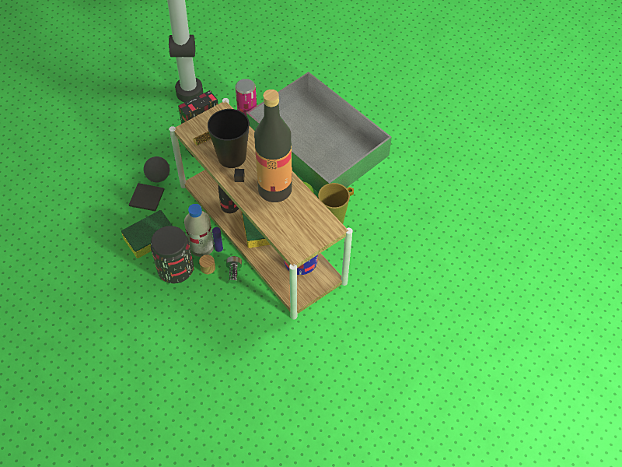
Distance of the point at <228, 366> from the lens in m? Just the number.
1.83

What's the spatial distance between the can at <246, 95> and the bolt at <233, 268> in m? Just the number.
0.48

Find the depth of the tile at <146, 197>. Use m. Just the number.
2.08

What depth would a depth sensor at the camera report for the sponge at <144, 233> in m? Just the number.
1.98

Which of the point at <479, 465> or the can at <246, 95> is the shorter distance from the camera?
point at <479, 465>

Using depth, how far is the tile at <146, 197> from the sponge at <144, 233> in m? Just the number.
0.13

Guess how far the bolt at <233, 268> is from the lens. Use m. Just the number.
1.94

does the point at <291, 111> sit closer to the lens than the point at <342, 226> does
no

